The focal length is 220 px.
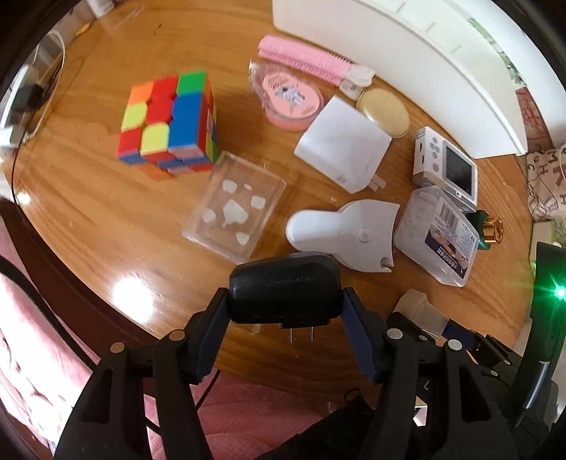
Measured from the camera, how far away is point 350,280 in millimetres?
169

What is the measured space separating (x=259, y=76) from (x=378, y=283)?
200 mm

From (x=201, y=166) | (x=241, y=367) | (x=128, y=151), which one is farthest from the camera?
(x=241, y=367)

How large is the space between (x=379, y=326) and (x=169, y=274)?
0.485ft

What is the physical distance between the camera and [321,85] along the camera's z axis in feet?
0.532

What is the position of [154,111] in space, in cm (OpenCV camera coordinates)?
(-7.7, -7.4, 9.6)

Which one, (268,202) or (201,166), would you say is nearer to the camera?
(201,166)

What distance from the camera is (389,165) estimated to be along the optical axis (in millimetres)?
172

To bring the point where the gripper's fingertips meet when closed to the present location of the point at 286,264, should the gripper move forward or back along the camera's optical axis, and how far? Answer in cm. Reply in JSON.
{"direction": "back", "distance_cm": 2.1}

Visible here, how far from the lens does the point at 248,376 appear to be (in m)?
0.160

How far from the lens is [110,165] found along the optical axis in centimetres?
14.2

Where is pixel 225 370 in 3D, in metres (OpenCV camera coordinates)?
(-0.050, 0.116, 0.158)

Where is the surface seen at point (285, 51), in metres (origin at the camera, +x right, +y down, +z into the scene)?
(0.001, -0.160, 0.137)

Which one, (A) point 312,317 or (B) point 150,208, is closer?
(A) point 312,317

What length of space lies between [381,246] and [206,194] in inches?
5.36

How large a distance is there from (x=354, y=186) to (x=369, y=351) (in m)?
0.112

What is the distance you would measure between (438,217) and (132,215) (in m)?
0.248

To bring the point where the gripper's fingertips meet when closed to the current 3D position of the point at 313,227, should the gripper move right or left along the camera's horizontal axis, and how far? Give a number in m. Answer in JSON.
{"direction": "right", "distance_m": 0.021}

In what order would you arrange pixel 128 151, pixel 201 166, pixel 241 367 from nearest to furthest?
pixel 128 151, pixel 201 166, pixel 241 367

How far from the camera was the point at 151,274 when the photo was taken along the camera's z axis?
0.490 ft

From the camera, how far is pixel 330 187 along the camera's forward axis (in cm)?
16.5

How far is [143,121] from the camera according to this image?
9.5cm

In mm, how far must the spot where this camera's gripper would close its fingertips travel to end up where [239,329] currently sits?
59

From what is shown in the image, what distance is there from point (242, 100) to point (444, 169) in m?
0.189

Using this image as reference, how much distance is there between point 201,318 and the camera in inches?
3.38

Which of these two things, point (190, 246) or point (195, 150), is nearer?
point (195, 150)

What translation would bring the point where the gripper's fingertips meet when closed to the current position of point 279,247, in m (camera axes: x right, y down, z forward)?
(-0.003, -0.027, 0.031)
